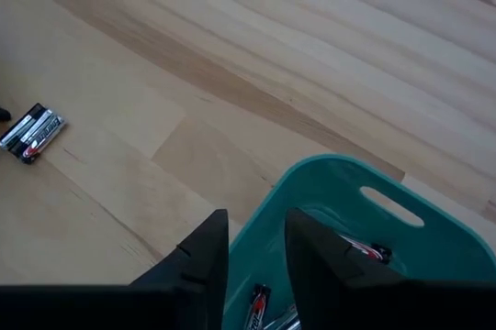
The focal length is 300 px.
For alignment with the teal bin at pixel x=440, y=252, is a left correction of the hand required? (Y/N)
Answer: N
Give me the range from the camera to the teal bin. Give it in centimetres.
Answer: 14.6
In gripper-forward terms, how far away is the battery at pixel x=34, y=129 from the tips, in centimetres?
Answer: 12.7
What's the left-right separation from the fingertips to the battery at pixel x=34, y=129, in centimetres? Count right as positive.
Answer: -15.6
wrist view, how much up or down to line the jaws with the teal bin, in centimetres? Count up as positive.
Answer: -3.5
